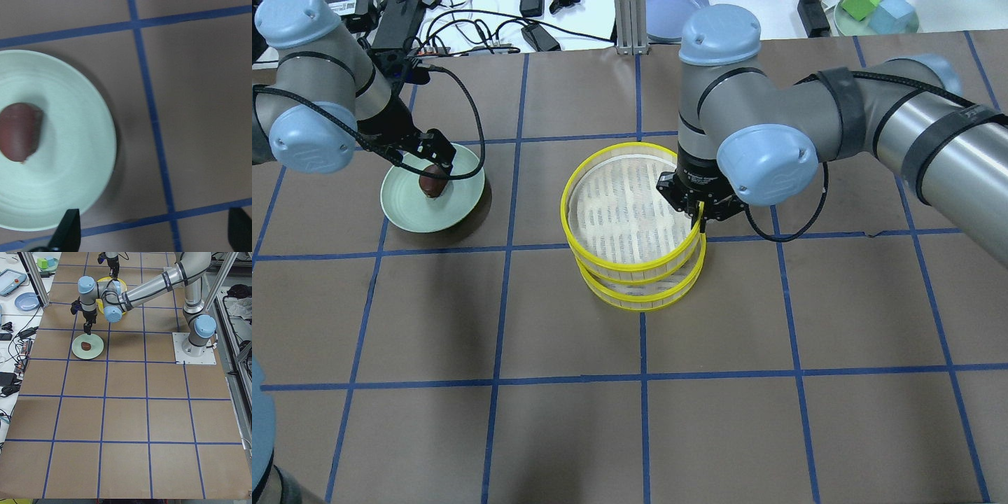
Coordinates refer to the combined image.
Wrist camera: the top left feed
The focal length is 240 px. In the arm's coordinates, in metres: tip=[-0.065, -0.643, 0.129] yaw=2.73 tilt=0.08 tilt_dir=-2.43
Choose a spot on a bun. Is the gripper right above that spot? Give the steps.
Bun: at (18, 132)
Where the gripper would land: (141, 170)
Gap right in the picture ≈ -0.129 m
Gap up in the picture ≈ 0.050 m
Picture right, in the arm's axes = (cos(yaw), sin(yaw)) = (cos(2.73), sin(2.73)) = (-0.916, 0.400)
Picture up, in the arm's axes = (-sin(yaw), cos(yaw)) = (-0.400, -0.916)
Move = gap right × picture right + gap up × picture up = -0.129 × (-0.916, 0.400) + 0.050 × (-0.400, -0.916) = (0.098, -0.097) m
Goal = tip + move = (-0.065, -0.643) + (0.098, -0.097) = (0.033, -0.740) m
Distance to move = √(0.098² + (-0.097)²) = 0.138 m
Lined up (within 0.02 m)? 0.138 ≥ 0.02, so no
